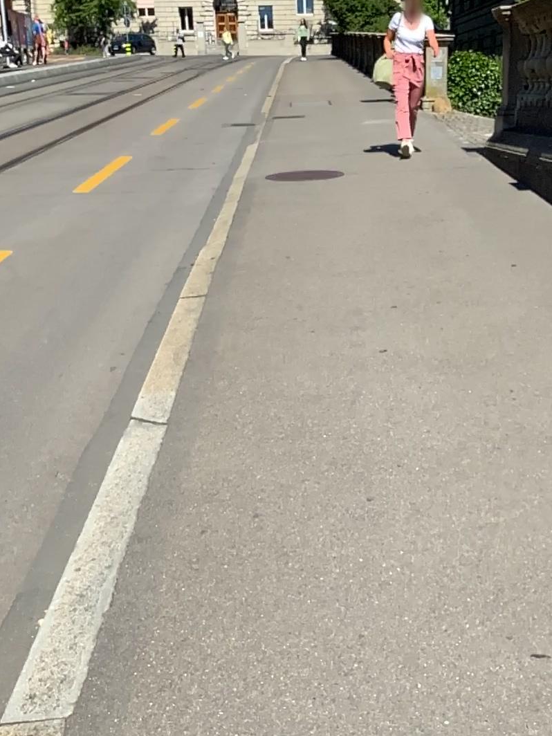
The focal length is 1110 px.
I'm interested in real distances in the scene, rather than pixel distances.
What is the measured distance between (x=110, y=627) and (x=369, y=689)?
2.32 ft

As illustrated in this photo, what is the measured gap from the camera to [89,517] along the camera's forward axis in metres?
3.36

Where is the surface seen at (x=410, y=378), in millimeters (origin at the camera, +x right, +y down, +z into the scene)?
(509, 38, 4169)

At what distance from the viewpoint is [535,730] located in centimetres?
208

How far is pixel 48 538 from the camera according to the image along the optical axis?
335 centimetres

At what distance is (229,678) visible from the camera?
93.2 inches

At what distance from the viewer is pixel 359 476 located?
335 cm

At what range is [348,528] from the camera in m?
3.02

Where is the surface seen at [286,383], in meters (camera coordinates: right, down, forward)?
(0.04, 0.06, 4.22)

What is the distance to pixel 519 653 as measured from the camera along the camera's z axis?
7.73 ft

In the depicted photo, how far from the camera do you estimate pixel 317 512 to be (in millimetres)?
3131

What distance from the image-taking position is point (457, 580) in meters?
2.69

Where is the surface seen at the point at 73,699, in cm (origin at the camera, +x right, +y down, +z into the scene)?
(-43, 71, 234)
